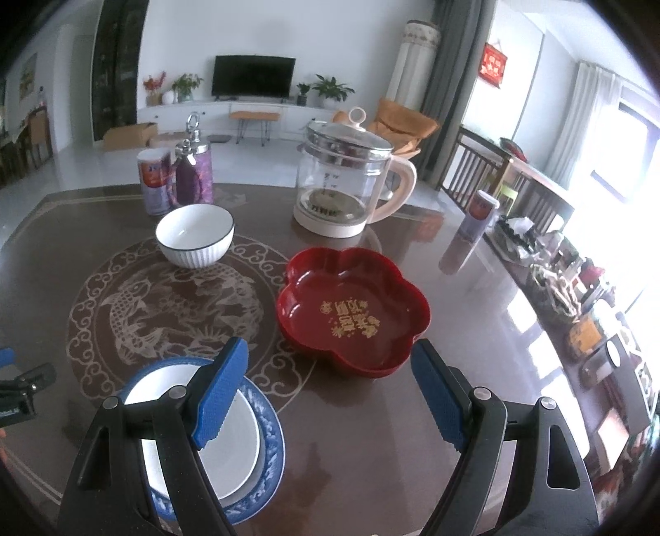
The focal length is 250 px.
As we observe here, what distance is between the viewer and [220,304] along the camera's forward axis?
30.1cm

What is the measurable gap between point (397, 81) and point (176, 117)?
2367 millimetres

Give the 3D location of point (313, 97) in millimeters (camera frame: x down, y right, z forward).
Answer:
(-1891, -137, 2272)

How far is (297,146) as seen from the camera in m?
2.40

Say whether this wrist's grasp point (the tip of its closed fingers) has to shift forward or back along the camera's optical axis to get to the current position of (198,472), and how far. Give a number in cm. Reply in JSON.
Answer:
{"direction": "back", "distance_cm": 8.8}

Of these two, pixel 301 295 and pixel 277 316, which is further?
pixel 301 295

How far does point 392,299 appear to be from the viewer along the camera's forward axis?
323 millimetres

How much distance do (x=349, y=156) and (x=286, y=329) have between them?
26.6 cm

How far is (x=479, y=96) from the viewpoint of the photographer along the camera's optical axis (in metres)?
1.59

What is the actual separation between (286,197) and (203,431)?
51.2 cm

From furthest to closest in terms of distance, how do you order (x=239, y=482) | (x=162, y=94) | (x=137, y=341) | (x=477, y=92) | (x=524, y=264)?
(x=162, y=94)
(x=477, y=92)
(x=524, y=264)
(x=137, y=341)
(x=239, y=482)

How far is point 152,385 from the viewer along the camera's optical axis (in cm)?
15.4

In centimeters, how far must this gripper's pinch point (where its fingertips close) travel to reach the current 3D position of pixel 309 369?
15.3

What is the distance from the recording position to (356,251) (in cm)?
33.9

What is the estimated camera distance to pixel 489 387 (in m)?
0.28

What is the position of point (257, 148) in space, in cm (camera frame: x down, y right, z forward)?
(-121.0, -66.8, 219.9)

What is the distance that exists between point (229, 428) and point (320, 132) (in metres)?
0.38

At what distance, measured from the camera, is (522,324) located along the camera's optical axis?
0.38 meters

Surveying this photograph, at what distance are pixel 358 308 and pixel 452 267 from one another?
26.3 centimetres

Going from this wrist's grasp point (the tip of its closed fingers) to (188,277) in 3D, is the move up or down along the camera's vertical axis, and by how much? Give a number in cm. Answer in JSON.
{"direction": "up", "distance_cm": 3.0}

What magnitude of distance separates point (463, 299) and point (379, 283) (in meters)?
0.19

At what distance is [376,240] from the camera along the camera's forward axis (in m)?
0.47

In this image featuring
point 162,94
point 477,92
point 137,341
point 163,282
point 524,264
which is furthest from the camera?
point 162,94

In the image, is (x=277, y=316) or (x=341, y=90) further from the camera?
(x=341, y=90)

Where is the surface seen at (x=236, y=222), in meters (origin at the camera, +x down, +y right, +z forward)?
(-0.090, -0.160, 0.428)

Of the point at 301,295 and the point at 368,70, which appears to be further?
the point at 368,70

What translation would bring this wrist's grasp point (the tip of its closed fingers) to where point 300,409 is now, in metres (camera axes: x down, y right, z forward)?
(0.101, -0.027, 0.100)
